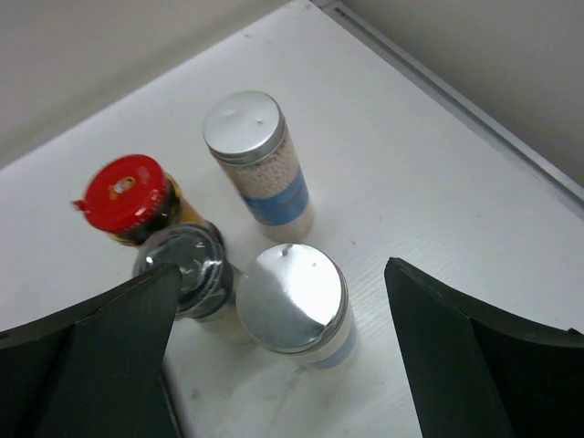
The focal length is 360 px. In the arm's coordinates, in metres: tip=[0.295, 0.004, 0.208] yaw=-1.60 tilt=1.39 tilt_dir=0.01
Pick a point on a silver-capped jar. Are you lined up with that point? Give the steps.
Silver-capped jar: pixel (292, 300)
Spot straight below the gripper: (302, 297)
Gap right in the picture ~ -0.006 m
Gap up in the picture ~ -0.001 m
Picture right, in the arm's axes = (cos(yaw), sin(yaw)) = (cos(-1.60), sin(-1.60)) = (-0.029, -1.000)
Picture up, in the arm's axes = (-sin(yaw), cos(yaw)) = (1.000, -0.029)
Move = gap right * picture right + gap up * picture up = -0.006 * (-0.029, -1.000) + (-0.001) * (1.000, -0.029) = (-0.001, 0.006) m
New position = tip + move = (0.295, 0.004) + (-0.001, 0.006) = (0.294, 0.010) m
Distance to move = sqrt((-0.001)**2 + 0.006**2) = 0.006 m
Lined up (within 0.02 m)? 0.006 < 0.02, so yes
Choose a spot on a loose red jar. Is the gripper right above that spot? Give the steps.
Loose red jar: pixel (128, 196)
Spot straight below the gripper: (302, 297)
Gap right in the picture ~ -0.129 m
Gap up in the picture ~ 0.087 m
Picture right, in the arm's axes = (cos(yaw), sin(yaw)) = (cos(-1.60), sin(-1.60)) = (-0.029, -1.000)
Picture up, in the arm's axes = (-sin(yaw), cos(yaw)) = (1.000, -0.029)
Move = gap right * picture right + gap up * picture up = -0.129 * (-0.029, -1.000) + 0.087 * (1.000, -0.029) = (0.091, 0.126) m
New position = tip + move = (0.295, 0.004) + (0.091, 0.126) = (0.386, 0.130) m
Distance to move = sqrt(0.091**2 + 0.126**2) = 0.155 m
Lined up (within 0.02 m)? 0.155 >= 0.02, so no
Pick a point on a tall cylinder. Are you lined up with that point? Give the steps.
Tall cylinder: pixel (255, 159)
Spot straight below the gripper: (302, 297)
Gap right in the picture ~ -0.033 m
Gap up in the picture ~ 0.102 m
Picture right, in the arm's axes = (cos(yaw), sin(yaw)) = (cos(-1.60), sin(-1.60)) = (-0.029, -1.000)
Picture up, in the arm's axes = (-sin(yaw), cos(yaw)) = (1.000, -0.029)
Move = gap right * picture right + gap up * picture up = -0.033 * (-0.029, -1.000) + 0.102 * (1.000, -0.029) = (0.103, 0.030) m
New position = tip + move = (0.295, 0.004) + (0.103, 0.030) = (0.398, 0.034) m
Distance to move = sqrt(0.103**2 + 0.030**2) = 0.107 m
Lined up (within 0.02 m)? 0.107 >= 0.02, so no
